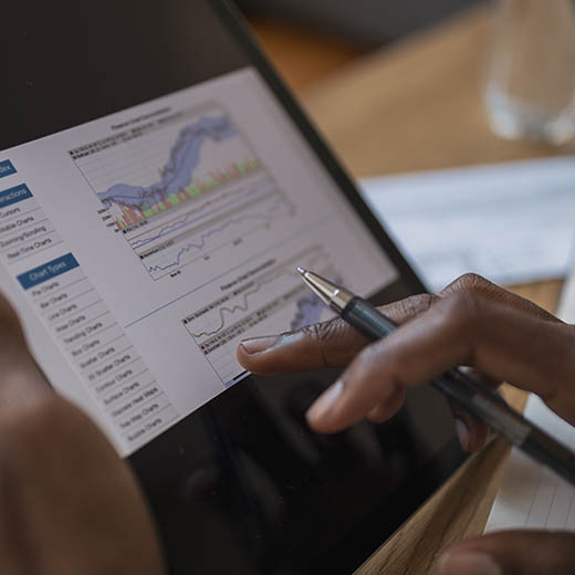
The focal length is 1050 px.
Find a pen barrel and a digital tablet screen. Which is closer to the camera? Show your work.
Pen barrel: at (367, 320), depth ≈ 39.1 cm
Digital tablet screen: at (160, 243), depth ≈ 43.3 cm
Compare the depths: 39.1 < 43.3
Answer: pen barrel
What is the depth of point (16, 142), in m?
0.41
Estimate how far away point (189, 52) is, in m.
0.49
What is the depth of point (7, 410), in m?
0.34
